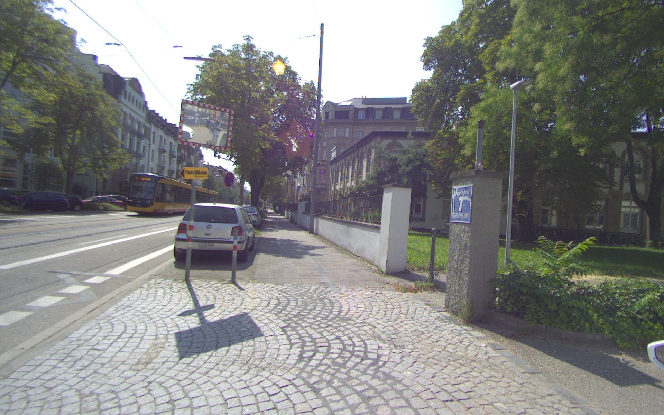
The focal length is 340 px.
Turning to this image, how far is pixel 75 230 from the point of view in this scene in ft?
39.6

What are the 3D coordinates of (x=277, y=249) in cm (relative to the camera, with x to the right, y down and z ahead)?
(-173, 115, 1023)

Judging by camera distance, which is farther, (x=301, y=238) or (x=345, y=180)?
(x=345, y=180)

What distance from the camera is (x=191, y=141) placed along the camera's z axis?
6.04 meters

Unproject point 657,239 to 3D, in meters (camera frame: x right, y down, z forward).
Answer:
(21.00, 1.82, 22.14)

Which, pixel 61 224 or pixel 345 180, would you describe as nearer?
pixel 61 224

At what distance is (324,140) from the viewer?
2321 inches

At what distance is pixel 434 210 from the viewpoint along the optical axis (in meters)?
25.7

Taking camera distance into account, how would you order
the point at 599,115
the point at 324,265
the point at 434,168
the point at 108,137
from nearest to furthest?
1. the point at 324,265
2. the point at 599,115
3. the point at 434,168
4. the point at 108,137

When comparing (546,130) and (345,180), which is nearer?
(546,130)

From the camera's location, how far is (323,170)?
2309 inches

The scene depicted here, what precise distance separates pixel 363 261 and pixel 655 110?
23.7 feet

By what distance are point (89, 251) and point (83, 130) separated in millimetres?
30170

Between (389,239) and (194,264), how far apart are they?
429 cm

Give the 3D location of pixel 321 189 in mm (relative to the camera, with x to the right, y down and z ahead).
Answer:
(-2229, -3343, 58423)

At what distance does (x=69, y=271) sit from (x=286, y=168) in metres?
24.8

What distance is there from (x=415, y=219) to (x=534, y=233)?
8.09 metres

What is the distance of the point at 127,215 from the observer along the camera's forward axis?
2300 cm

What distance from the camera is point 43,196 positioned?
2549 centimetres

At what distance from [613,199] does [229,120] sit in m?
28.3

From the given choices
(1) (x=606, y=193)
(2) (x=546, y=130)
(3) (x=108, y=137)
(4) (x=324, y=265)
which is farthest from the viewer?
(3) (x=108, y=137)

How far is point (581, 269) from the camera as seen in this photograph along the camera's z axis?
29.3 feet

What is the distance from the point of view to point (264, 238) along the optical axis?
14.0 m
